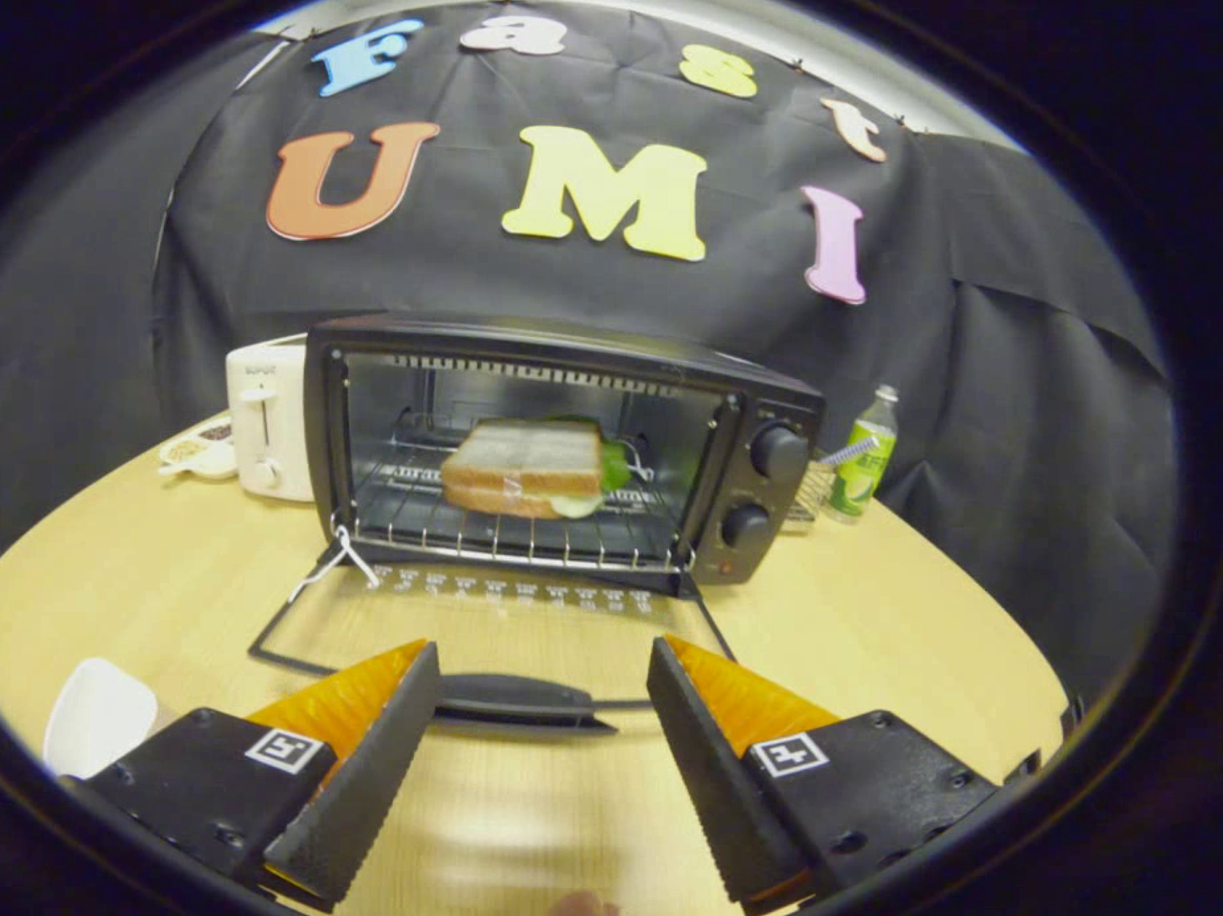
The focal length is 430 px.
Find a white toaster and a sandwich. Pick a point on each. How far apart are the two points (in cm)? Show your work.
White toaster: pixel (267, 364), depth ≈ 29.2 cm
Sandwich: pixel (525, 469), depth ≈ 26.8 cm
Offset in the image plane ≈ 24.7 cm
Depth offset = 29.2 − 26.8 = 2.4 cm
Total distance = √(offset in the image plane² + depth offset²) = √(24.7² + 2.4²) = 24.8 cm
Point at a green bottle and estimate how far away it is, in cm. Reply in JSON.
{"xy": [861, 472], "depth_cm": 44.4}
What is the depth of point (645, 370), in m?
0.233
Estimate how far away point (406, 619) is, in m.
0.257
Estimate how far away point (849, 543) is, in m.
0.419
